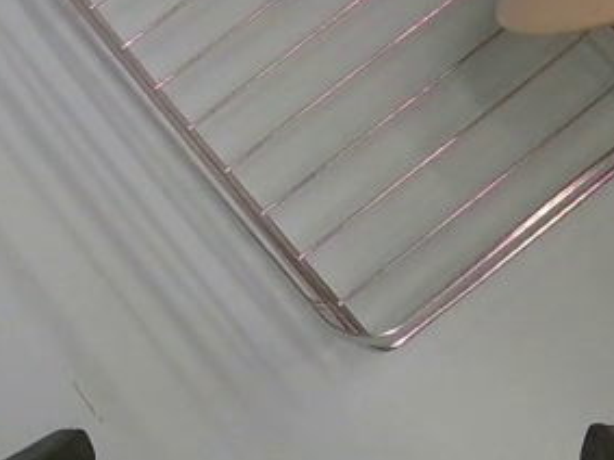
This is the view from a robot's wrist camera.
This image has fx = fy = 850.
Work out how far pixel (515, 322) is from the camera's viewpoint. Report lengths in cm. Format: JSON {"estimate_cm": 40.2}
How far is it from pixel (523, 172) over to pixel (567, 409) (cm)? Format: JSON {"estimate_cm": 11.9}
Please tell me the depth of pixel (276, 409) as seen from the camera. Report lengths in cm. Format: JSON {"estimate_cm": 40.0}
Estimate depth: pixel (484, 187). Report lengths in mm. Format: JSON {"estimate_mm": 424}
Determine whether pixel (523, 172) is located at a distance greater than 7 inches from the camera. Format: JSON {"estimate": true}
